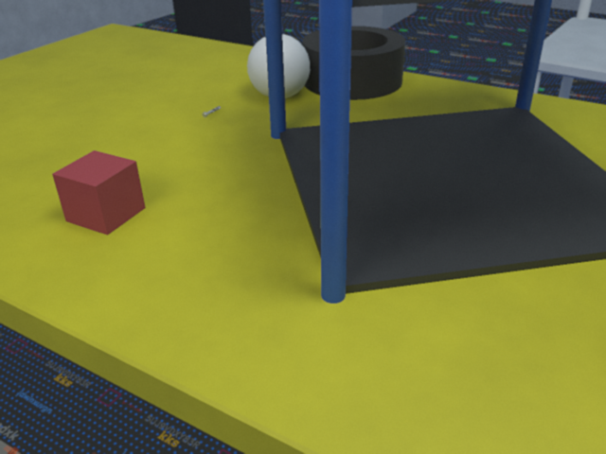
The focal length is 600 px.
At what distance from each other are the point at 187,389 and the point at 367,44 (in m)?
0.506

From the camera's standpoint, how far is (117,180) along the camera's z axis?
0.429 meters

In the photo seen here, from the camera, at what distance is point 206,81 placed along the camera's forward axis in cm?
69.9

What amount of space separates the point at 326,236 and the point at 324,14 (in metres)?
0.123

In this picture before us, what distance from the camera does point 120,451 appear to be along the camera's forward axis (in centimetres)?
104.1

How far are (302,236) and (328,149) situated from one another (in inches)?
5.03

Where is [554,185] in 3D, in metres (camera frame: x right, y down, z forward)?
(0.197, -0.032, 0.467)

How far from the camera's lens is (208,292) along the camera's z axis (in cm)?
37.8

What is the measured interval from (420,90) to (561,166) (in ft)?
0.704

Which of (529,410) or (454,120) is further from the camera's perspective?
(454,120)

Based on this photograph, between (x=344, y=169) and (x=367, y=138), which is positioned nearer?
(x=344, y=169)

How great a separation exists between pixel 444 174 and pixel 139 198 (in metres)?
0.243

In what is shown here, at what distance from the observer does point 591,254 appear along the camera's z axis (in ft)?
1.289

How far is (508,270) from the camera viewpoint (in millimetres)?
388

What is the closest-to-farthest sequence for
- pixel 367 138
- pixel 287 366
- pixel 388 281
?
1. pixel 287 366
2. pixel 388 281
3. pixel 367 138

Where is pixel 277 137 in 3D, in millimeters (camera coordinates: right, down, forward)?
(-24, -85, 564)

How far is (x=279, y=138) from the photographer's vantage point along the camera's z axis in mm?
564

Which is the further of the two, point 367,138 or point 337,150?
point 367,138

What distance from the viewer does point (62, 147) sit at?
561 millimetres

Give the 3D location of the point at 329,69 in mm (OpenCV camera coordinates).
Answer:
(13, -76, 285)

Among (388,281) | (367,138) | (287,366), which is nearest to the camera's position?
(287,366)

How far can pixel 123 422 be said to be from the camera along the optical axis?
3.587ft

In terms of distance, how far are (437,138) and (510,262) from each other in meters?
0.188
